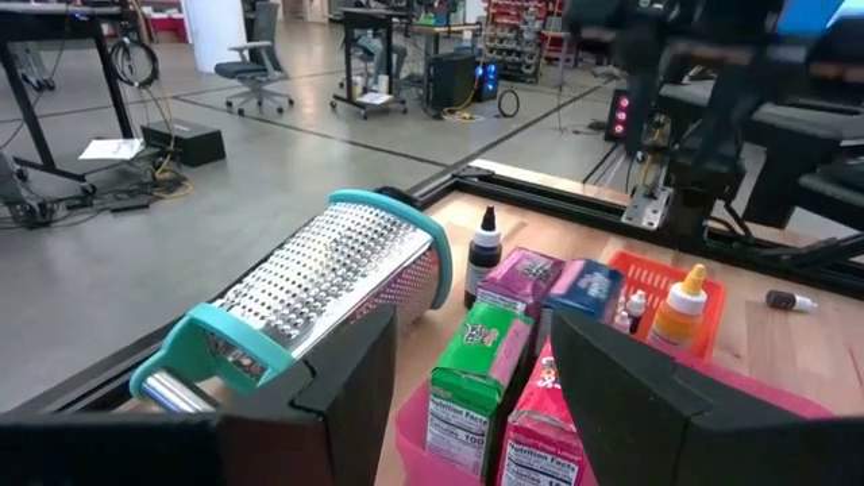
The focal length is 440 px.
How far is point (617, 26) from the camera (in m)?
0.298
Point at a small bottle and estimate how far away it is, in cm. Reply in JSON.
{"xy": [637, 299], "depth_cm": 44.0}
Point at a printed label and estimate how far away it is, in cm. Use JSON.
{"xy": [456, 429], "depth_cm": 24.2}
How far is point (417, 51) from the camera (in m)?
5.130
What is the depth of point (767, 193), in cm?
81.5
